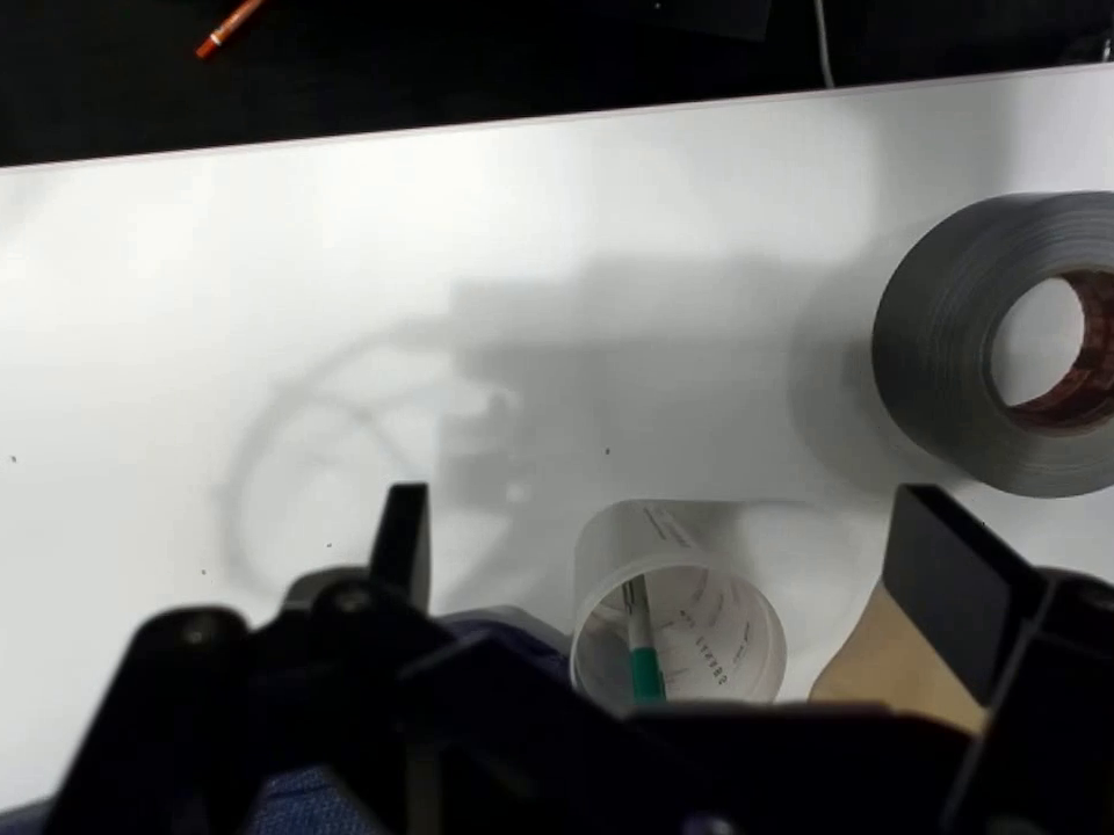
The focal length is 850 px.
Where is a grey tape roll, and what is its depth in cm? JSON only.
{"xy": [942, 349], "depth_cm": 38.7}
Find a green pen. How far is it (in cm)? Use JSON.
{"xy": [641, 641], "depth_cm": 41.5}
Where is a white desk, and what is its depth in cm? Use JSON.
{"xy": [50, 360], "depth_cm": 43.5}
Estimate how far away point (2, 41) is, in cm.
107.7
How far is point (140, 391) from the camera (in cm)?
44.0
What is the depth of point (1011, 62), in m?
1.11
